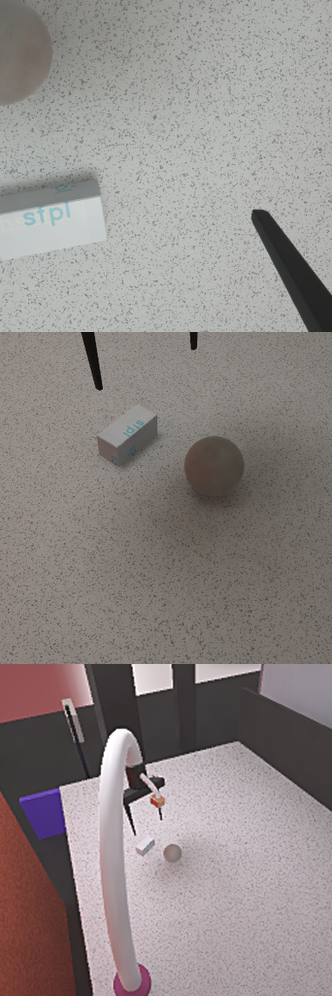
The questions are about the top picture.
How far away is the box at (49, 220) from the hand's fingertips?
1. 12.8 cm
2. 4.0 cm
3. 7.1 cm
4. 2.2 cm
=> 1
